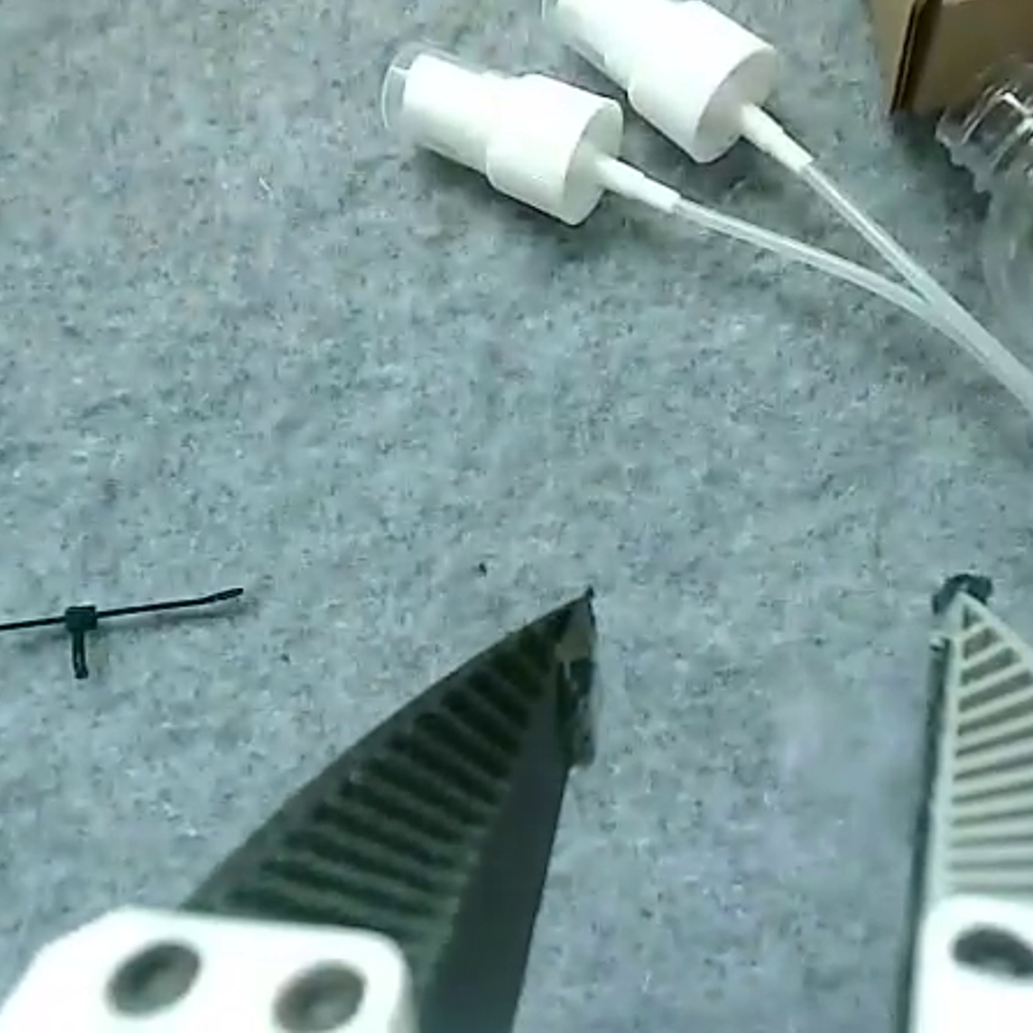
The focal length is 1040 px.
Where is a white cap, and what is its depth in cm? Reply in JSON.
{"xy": [540, 135], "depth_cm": 18.3}
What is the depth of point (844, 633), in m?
0.186
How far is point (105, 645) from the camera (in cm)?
20.9
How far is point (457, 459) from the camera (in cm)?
20.0
